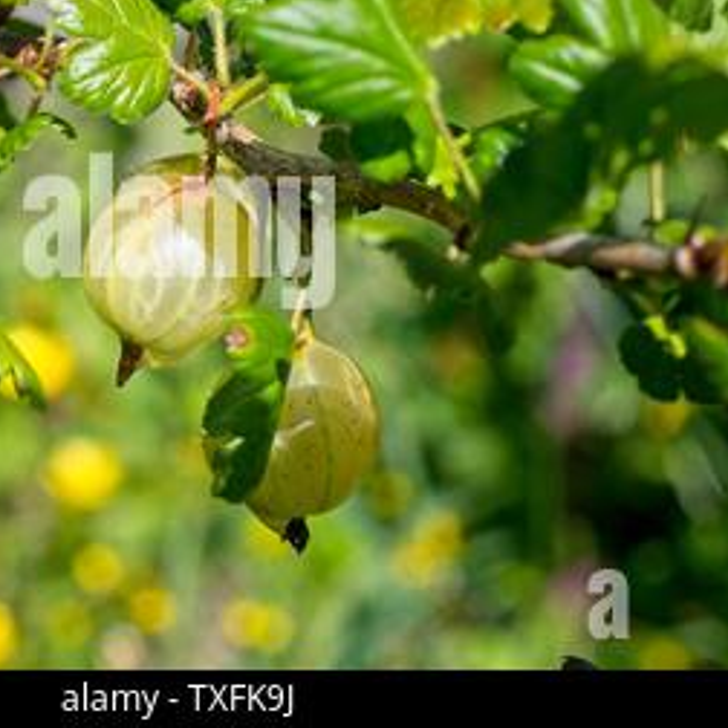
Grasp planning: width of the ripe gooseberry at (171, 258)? 1.8 cm
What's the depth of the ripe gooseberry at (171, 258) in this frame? 27.9 cm
